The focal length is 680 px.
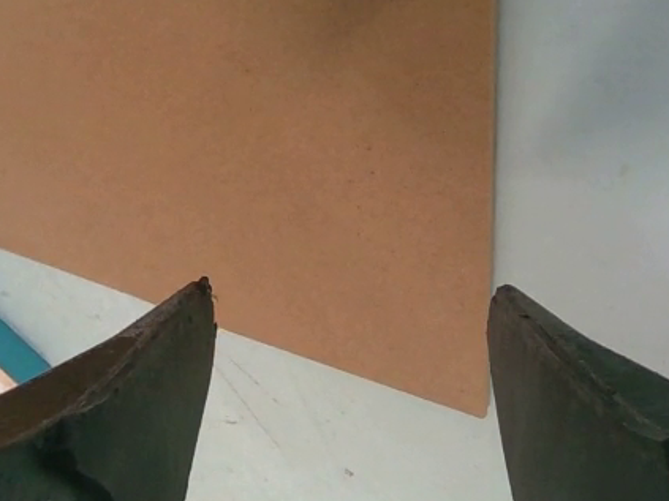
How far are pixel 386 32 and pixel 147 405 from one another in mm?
115

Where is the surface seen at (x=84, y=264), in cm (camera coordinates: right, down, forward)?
(-11.4, 0.6, 31.6)

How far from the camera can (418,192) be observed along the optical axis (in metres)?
0.193

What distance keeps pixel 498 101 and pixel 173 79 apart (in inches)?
4.46

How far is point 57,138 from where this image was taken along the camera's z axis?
280mm

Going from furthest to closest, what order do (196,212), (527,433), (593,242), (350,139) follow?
(196,212)
(350,139)
(593,242)
(527,433)

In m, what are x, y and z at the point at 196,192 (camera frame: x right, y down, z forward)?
(-0.050, -0.021, 0.247)

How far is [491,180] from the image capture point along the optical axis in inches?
7.01

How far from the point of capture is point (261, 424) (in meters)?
0.300

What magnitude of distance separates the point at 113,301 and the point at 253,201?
0.401ft

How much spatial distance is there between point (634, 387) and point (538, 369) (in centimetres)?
2.0

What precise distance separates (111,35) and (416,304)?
0.138 m

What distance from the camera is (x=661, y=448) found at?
6.7cm

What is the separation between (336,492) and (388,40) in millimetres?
196

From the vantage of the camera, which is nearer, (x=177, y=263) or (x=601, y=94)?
(x=601, y=94)

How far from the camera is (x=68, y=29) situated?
244 mm

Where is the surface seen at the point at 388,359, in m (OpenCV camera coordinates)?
(0.018, 0.037, 0.233)

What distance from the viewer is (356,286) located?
0.737ft

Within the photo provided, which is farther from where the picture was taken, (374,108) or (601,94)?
(374,108)

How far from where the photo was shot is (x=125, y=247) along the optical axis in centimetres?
28.9

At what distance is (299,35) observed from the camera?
7.47 inches

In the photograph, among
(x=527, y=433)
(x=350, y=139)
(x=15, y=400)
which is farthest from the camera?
(x=350, y=139)

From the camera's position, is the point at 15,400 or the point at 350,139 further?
the point at 350,139
